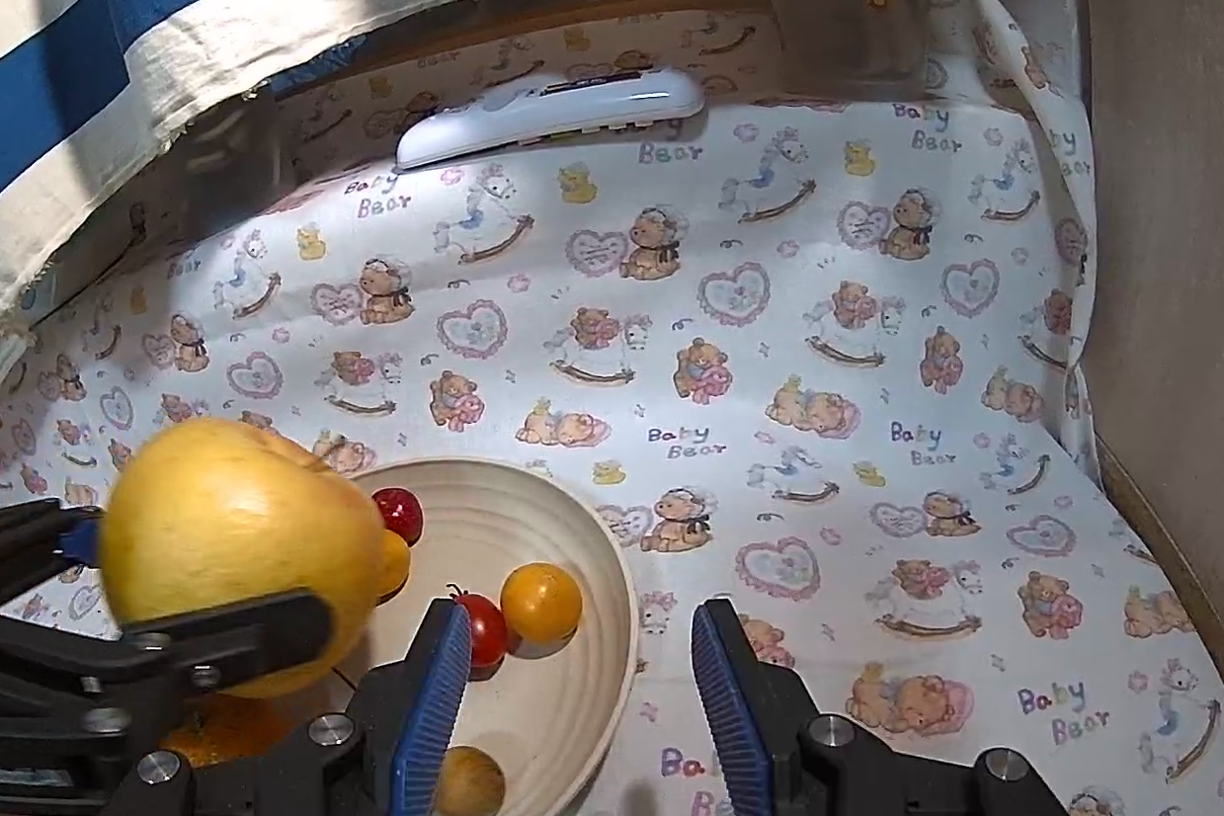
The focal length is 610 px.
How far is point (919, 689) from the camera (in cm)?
17.6
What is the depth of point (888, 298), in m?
0.27
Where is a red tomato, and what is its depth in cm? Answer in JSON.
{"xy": [486, 626], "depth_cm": 19.6}
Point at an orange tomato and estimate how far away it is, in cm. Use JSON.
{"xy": [543, 604], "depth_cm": 19.7}
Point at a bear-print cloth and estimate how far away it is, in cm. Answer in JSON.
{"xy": [780, 384], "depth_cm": 29.9}
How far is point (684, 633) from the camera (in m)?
0.21
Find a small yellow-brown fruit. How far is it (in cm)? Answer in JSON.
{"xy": [469, 784], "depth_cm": 15.0}
